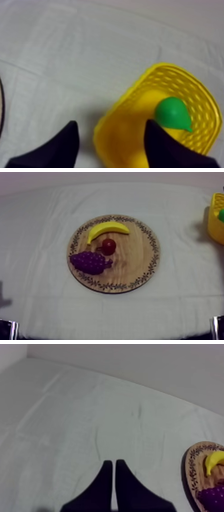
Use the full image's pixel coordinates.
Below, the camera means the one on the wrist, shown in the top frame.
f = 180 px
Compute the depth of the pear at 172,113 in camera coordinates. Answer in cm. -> Roughly 33 centimetres
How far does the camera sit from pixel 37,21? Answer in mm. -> Roughly 410 millimetres
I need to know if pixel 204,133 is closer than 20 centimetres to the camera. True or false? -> False
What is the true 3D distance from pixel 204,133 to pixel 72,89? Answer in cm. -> Roughly 28 centimetres
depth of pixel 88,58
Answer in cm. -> Roughly 39 centimetres
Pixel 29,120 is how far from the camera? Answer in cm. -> Roughly 34 centimetres
